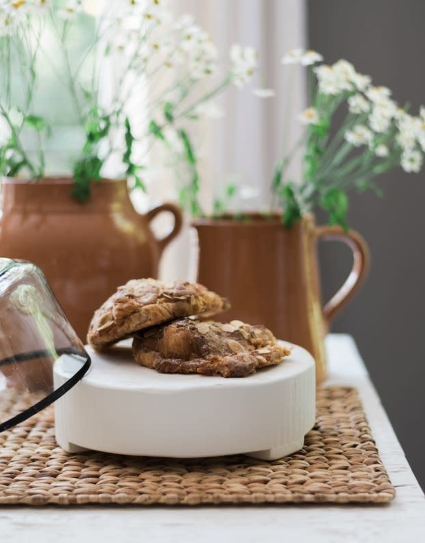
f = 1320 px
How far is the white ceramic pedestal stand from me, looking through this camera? Approx. 1.16 m.
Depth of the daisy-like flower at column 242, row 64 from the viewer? Approx. 1.48 m.
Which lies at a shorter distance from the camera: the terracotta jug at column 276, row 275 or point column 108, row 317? Point column 108, row 317.
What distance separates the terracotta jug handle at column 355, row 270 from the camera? Approx. 1.57 m.
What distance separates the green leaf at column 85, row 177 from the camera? Approx. 1.43 m.
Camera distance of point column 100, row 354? Approx. 1.28 m.
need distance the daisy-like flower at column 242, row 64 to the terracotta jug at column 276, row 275 Approx. 0.24 m.
